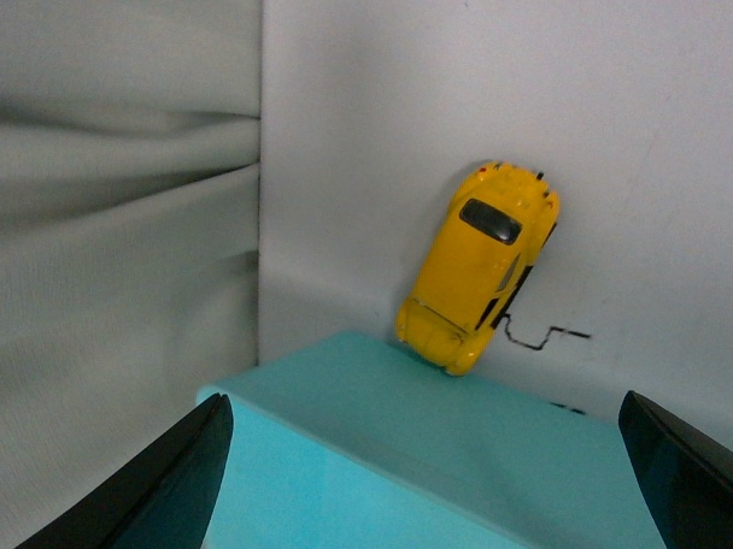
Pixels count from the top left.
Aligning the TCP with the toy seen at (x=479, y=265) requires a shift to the right.
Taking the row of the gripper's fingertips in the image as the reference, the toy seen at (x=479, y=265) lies above it.
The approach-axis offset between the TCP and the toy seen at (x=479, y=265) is 11 cm.
